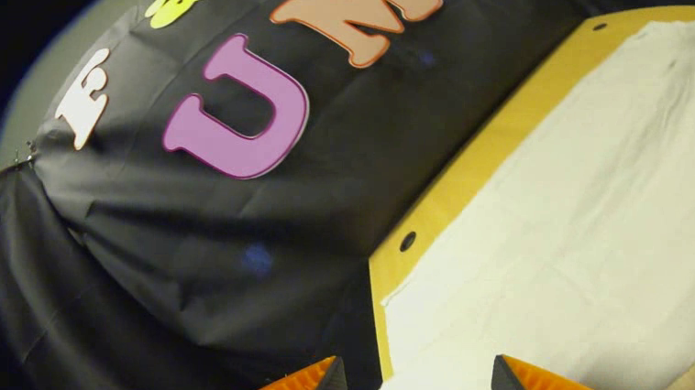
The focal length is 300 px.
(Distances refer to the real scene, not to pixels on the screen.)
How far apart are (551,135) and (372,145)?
0.375 metres

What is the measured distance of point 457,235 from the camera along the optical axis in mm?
456

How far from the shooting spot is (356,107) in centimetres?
61.0

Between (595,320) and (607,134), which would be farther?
(607,134)

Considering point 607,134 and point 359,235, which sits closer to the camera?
point 607,134

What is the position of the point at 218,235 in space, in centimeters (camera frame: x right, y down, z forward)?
(-31.0, 9.5, 64.5)

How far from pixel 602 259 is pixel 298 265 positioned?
63.9 cm

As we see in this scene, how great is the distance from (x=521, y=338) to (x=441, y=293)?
18.2cm

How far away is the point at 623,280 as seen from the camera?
0.145 meters

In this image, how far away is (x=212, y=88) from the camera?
0.558 m

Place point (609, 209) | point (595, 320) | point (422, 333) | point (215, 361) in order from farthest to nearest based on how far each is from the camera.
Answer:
point (215, 361) > point (422, 333) > point (609, 209) > point (595, 320)

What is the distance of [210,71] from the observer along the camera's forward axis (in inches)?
21.63

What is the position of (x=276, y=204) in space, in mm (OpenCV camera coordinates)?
(-159, 20, 643)

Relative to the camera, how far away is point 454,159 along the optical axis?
26.65 inches

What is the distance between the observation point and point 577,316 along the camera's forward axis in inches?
6.55

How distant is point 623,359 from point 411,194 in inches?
24.10

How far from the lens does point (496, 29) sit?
557mm

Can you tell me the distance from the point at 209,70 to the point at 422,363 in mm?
737

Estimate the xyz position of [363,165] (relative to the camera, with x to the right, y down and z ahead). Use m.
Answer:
(0.034, -0.076, 0.657)

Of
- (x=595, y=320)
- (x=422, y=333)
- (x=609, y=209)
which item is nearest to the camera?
(x=595, y=320)

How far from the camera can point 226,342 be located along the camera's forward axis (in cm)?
65.6

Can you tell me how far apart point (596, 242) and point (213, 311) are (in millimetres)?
804
